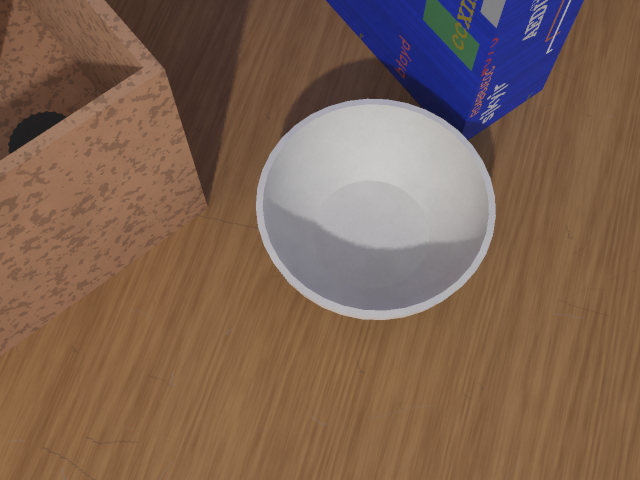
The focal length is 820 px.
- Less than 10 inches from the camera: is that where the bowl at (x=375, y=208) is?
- no
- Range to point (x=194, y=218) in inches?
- approximately 15.6 inches
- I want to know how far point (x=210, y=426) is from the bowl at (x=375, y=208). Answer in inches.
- approximately 5.0 inches
